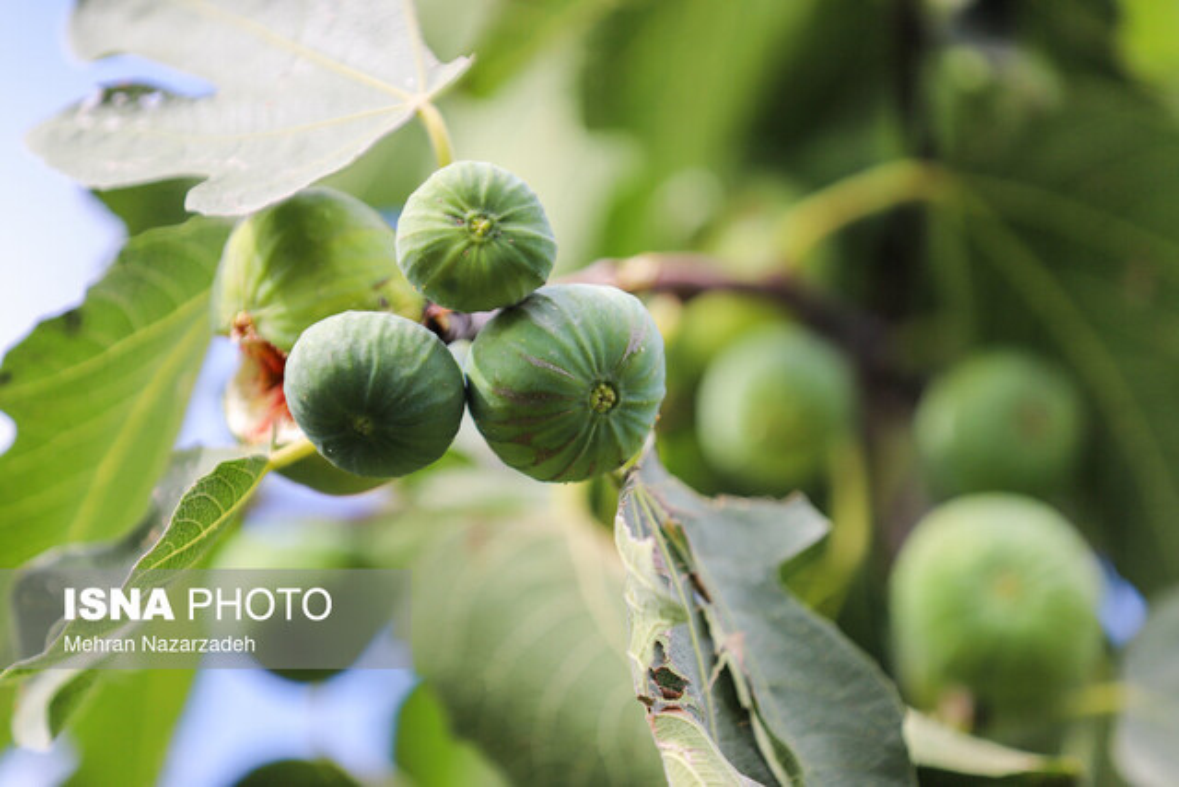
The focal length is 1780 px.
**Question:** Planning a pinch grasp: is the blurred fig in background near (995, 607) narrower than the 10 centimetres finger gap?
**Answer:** yep

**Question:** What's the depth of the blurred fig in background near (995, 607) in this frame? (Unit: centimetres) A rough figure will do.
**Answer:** about 40 centimetres

